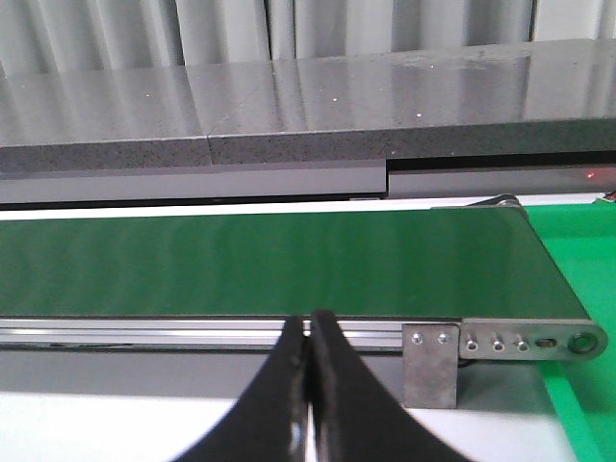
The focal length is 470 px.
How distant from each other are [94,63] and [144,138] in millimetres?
799

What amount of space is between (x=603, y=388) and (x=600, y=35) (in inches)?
39.05

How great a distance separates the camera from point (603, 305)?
390mm

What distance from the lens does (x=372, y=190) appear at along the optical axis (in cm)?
61.3

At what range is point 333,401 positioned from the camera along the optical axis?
76mm

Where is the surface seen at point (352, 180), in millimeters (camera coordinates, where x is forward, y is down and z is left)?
(608, -51, -61)

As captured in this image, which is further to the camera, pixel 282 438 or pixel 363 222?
pixel 363 222

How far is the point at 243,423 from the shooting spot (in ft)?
0.230

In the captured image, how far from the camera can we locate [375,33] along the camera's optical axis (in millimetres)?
1103

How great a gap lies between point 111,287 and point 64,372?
0.089 metres

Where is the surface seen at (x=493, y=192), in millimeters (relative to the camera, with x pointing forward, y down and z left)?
(596, -35, -236)

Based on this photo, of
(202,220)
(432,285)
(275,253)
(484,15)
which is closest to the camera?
(432,285)

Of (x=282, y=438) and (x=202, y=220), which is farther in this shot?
(x=202, y=220)

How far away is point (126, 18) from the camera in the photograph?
1167 mm

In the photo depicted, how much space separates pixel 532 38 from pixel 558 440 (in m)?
1.008

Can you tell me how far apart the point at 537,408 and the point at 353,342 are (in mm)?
128

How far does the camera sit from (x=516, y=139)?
1.790 ft

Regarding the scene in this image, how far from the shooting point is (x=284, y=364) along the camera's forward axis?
0.288 ft

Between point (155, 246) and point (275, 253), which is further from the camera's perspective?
point (155, 246)

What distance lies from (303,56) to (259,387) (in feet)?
3.708

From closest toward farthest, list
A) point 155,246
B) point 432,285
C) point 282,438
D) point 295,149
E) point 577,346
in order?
point 282,438
point 577,346
point 432,285
point 155,246
point 295,149

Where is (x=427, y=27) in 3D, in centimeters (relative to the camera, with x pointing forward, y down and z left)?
(111.1, -44.8, -28.6)

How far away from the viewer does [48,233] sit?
0.437 meters
